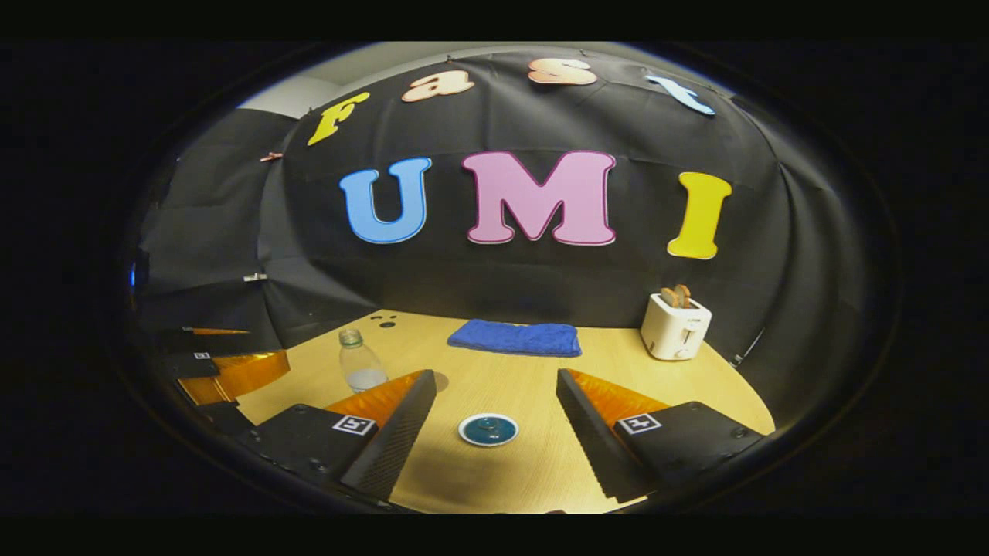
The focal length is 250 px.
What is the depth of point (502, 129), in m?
0.571
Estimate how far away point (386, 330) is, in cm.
74.4
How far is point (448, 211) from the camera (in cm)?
69.2
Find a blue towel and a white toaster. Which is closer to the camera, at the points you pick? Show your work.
Blue towel: at (492, 337), depth ≈ 66.1 cm
White toaster: at (674, 327), depth ≈ 44.4 cm
Compare the depths: 44.4 < 66.1
Answer: white toaster
